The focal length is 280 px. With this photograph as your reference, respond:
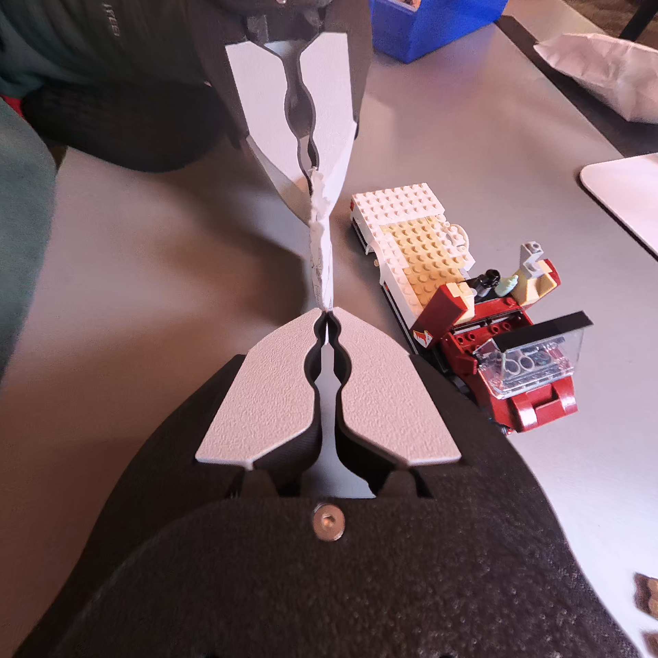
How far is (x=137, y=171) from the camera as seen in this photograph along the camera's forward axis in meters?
0.238

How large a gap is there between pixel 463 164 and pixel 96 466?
1.213 feet

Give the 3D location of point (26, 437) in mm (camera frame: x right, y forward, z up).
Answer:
(-156, 143, -56)

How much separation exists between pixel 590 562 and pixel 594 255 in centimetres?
22.1

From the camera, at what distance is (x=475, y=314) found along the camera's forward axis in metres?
0.145

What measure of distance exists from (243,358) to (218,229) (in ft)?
0.525

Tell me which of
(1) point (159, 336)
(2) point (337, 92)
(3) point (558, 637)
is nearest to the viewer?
(3) point (558, 637)

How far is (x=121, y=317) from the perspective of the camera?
6.96 inches

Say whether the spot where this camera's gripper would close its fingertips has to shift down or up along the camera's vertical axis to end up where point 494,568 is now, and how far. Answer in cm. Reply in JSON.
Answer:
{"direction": "down", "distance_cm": 4.7}

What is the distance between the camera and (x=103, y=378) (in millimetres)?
159

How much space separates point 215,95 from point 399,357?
0.322 metres

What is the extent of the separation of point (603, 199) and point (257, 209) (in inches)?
12.59

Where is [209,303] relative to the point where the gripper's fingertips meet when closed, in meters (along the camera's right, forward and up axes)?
(-0.080, 0.041, 0.009)

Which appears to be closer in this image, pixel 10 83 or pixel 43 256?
pixel 43 256

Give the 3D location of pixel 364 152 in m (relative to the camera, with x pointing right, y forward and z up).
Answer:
(0.035, 0.273, 0.175)

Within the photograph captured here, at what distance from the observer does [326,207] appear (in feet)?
0.426

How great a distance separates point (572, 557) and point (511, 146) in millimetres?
374

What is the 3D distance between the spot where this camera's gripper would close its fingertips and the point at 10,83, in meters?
0.365

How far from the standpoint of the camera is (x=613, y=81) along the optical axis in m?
0.321

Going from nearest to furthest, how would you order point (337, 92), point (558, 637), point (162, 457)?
1. point (558, 637)
2. point (162, 457)
3. point (337, 92)

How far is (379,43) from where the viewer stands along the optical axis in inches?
14.28

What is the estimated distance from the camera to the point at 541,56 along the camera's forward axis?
378 mm

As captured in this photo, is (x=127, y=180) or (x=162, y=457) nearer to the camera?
(x=162, y=457)

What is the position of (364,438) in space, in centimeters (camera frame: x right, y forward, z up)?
(0.9, 6.9, -2.7)

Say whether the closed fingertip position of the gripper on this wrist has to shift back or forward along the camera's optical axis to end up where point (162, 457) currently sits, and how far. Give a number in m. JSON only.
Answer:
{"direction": "back", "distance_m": 0.080}

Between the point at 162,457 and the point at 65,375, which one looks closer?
the point at 162,457

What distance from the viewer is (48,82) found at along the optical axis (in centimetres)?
25.0
